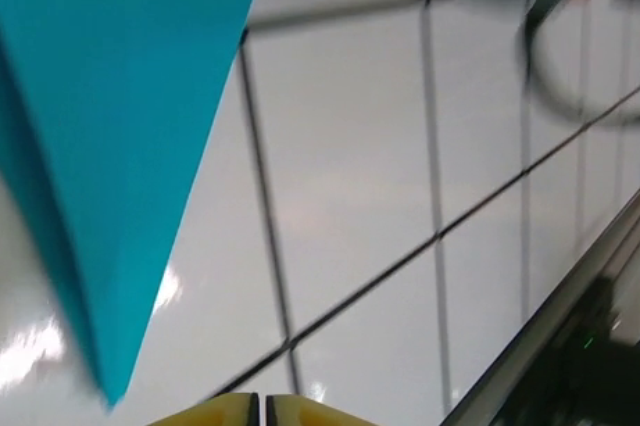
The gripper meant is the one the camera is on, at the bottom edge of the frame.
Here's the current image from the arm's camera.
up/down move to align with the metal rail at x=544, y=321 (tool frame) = 15.1 centimeters down
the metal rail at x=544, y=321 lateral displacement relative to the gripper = 19.0 centimeters right
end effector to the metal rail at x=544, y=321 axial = 22.8 centimeters
